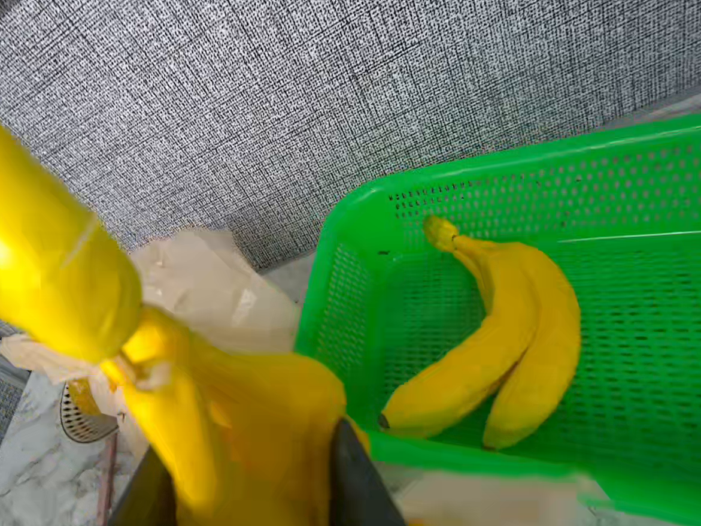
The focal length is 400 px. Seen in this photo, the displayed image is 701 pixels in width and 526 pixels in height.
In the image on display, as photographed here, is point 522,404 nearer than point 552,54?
Yes

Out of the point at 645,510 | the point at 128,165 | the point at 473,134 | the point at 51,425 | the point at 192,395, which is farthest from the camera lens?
the point at 51,425

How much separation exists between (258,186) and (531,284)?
13.06 inches

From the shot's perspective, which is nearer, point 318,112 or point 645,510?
point 645,510

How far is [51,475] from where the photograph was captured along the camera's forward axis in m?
0.535

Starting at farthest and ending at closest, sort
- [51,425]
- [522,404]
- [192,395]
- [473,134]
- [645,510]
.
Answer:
[51,425] → [473,134] → [522,404] → [645,510] → [192,395]

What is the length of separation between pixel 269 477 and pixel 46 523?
631mm

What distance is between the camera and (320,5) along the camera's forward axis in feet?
1.293

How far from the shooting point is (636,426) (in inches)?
14.26

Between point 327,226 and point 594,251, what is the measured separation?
0.825 ft

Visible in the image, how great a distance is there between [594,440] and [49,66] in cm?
60.4

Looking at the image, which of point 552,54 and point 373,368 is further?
point 552,54

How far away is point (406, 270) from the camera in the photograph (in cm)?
50.3

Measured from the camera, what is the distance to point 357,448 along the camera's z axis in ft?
0.290

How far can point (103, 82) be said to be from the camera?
39.8cm

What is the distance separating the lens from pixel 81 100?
1.331 ft

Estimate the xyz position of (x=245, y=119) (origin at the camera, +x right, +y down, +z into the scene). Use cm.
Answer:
(-12.9, -16.5, 46.7)

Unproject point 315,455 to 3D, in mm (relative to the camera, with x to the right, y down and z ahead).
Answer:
(-8, 38, 90)

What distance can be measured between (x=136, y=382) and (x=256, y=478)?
31mm

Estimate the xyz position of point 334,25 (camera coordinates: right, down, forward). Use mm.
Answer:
(-17, -235, 412)

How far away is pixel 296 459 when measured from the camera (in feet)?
0.287

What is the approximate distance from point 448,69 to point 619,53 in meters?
0.178

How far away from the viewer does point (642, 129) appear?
14.99 inches
